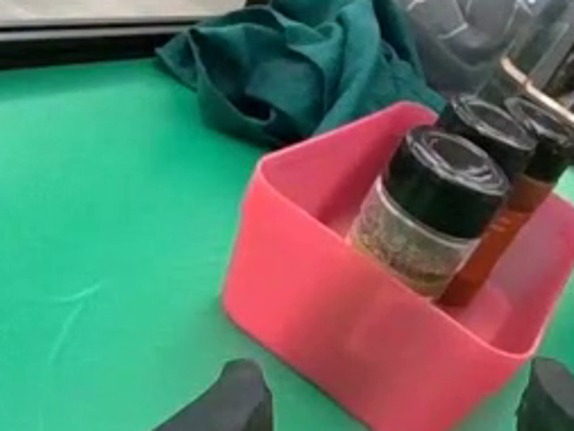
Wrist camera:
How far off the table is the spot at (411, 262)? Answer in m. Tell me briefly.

It's 0.090 m up.

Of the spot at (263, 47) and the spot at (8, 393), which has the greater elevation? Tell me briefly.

The spot at (263, 47) is higher.

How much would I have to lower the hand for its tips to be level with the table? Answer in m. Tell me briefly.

I'd estimate 0.163 m.

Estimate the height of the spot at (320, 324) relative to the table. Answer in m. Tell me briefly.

It's 0.044 m up.

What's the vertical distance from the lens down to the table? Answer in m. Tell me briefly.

It's 0.232 m up.

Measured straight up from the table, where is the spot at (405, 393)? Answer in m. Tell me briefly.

Its height is 0.040 m.

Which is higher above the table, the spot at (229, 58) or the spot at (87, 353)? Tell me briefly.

The spot at (229, 58) is higher.

